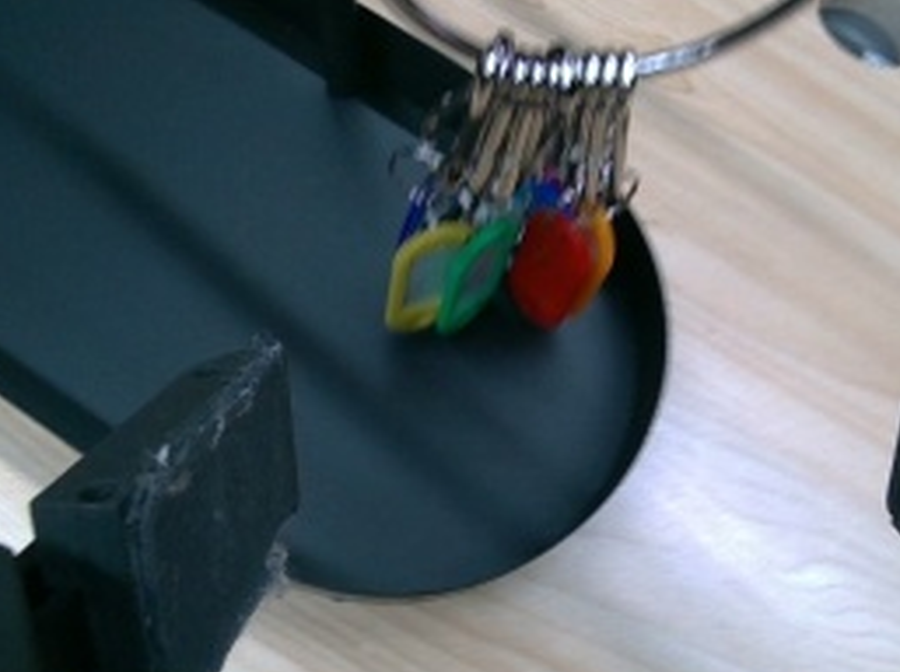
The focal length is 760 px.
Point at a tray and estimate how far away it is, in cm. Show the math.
Pixel: (92, 187)
Edges: (53, 430), (352, 7)
Apparent size = √((352 - 53)² + (430 - 7)²) = 518 px
Real size ≈ 15.3 cm
Distance = focal length × real size / apparent size = 760 × 15.3 / 518 = 22.4 cm
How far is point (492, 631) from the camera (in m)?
0.210
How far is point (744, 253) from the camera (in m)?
0.272
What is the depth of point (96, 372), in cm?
21.6
